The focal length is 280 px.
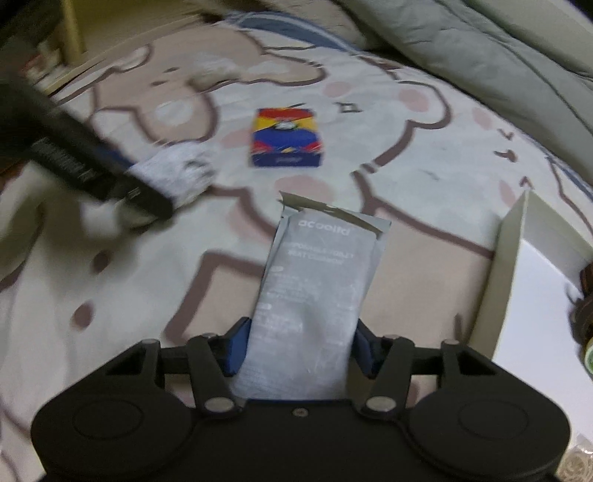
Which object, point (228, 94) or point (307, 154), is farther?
point (228, 94)

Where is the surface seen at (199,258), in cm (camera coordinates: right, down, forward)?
(-6.8, 0.1, 17.3)

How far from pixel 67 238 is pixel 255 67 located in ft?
1.140

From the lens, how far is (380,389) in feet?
0.202

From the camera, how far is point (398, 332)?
0.159 m

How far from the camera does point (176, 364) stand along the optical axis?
8.3cm

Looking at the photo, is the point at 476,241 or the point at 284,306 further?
the point at 476,241

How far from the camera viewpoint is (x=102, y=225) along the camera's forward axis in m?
0.178

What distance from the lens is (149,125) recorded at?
0.253m

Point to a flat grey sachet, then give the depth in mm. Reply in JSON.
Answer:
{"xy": [315, 274], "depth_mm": 132}

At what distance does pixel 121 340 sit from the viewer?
0.136m

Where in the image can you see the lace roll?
(178, 171)

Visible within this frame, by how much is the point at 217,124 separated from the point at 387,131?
0.612 ft

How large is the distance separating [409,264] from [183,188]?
166mm

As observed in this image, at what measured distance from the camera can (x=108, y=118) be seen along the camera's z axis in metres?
0.245

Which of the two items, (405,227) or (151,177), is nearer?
(151,177)

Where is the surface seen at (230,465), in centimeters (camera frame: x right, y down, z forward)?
(-1.3, 3.7, 3.8)

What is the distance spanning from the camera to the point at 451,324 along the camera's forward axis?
0.163 m

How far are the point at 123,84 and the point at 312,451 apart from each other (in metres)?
0.473
